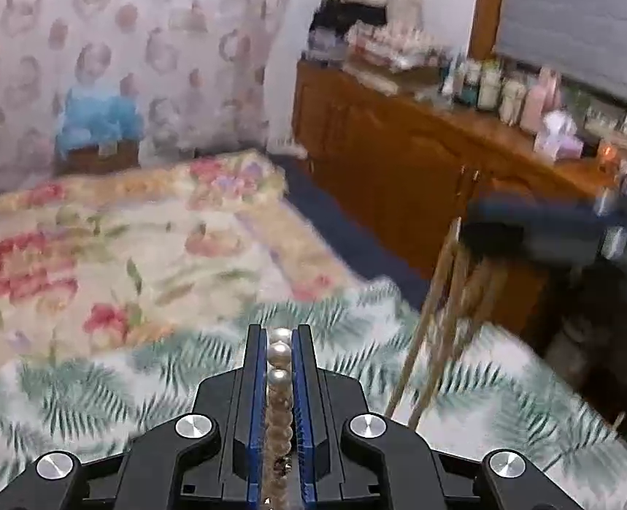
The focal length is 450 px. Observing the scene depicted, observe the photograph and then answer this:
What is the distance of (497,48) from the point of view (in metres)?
1.676

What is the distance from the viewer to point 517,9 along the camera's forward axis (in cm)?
152.8

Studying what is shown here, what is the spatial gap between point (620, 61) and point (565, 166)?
0.543 metres

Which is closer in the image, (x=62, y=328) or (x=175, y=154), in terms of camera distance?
(x=62, y=328)

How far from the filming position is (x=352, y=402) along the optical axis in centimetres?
9.4

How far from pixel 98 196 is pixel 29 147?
32.54 inches

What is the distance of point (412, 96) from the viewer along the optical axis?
1627 millimetres

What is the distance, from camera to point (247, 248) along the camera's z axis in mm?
1066

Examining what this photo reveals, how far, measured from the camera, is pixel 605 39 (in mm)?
1251

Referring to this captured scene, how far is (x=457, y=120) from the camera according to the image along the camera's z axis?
145.3cm

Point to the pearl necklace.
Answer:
(279, 410)

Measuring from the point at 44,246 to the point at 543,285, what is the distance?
1.386 metres

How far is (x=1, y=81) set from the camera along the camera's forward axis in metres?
1.403

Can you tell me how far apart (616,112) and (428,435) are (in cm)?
157.8

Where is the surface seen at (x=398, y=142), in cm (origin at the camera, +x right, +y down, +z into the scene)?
(32.7, -42.3, 166.1)

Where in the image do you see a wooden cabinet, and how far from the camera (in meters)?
(427, 183), 1.580 meters

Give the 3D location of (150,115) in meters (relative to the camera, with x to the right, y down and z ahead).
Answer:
(-0.726, -0.620, 1.854)

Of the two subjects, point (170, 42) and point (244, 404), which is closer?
point (244, 404)

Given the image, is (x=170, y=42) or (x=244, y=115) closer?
(x=170, y=42)

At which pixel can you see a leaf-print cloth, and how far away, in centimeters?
(77,388), 61.0 centimeters
